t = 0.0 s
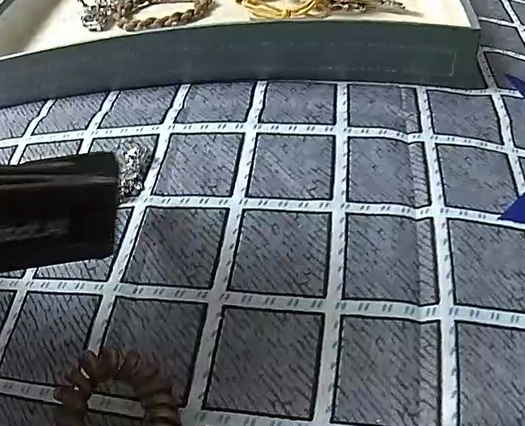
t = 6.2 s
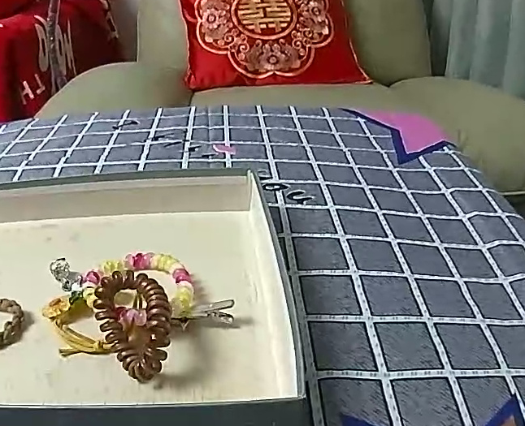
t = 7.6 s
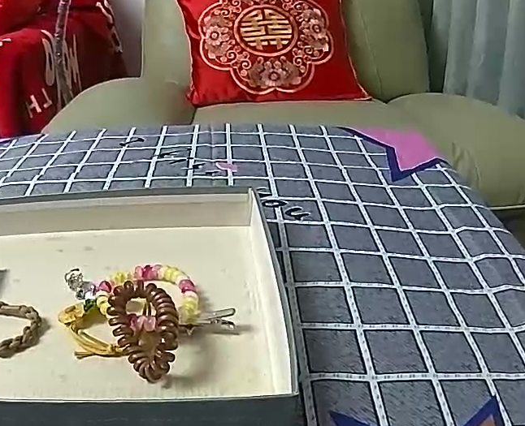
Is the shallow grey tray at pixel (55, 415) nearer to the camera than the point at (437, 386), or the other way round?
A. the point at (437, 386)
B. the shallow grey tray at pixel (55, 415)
B
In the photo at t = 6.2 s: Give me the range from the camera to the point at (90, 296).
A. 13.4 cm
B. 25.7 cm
B
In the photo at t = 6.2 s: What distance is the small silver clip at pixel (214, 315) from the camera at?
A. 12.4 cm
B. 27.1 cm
B
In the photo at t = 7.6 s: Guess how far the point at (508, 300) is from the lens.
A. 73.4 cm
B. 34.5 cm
B
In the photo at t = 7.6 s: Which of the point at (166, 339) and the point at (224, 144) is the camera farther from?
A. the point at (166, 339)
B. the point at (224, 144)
B
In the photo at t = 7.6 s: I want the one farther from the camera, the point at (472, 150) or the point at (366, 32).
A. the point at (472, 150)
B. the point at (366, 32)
B
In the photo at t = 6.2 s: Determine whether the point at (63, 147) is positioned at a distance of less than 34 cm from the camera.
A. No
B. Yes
A
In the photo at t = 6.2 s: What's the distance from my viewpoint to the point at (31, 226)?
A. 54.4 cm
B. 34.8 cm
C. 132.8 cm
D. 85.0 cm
B
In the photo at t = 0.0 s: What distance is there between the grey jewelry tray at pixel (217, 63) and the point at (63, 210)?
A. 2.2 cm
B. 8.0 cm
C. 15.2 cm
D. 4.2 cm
C
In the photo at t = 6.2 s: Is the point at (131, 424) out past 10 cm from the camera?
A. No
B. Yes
B
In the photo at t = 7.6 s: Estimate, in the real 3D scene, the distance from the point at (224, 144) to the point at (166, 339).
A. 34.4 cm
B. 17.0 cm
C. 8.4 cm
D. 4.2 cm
A
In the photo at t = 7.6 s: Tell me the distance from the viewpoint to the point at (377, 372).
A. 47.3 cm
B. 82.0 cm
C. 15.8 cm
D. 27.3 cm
D
